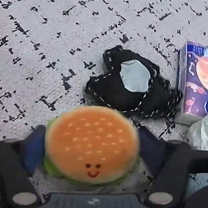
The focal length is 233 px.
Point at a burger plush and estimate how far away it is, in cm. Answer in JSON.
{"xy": [91, 143], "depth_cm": 11.2}
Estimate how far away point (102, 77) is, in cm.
16.8
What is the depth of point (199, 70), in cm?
17.7
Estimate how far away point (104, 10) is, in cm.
21.8
